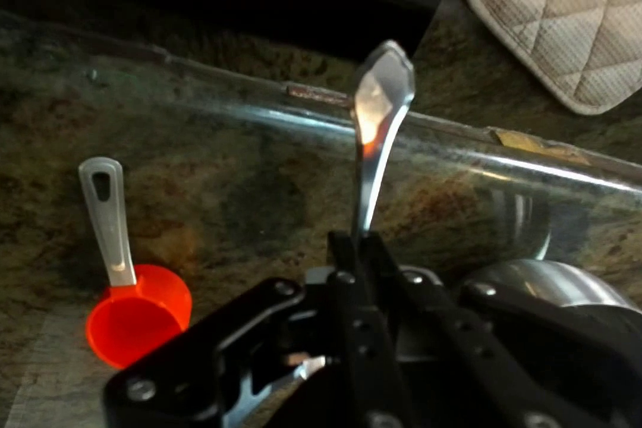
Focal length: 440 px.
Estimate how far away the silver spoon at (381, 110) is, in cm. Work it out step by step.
Real size ≈ 6.8 cm
Opposite edges: (361, 237), (392, 41)
Size in the image = √((392 - 361)² + (237 - 41)²) = 198 px
Depth = focal length × real size / size in the image = 440 × 6.8 / 198 = 15.1 cm
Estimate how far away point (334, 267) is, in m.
0.145
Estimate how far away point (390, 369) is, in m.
0.082
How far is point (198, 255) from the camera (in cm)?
25.5
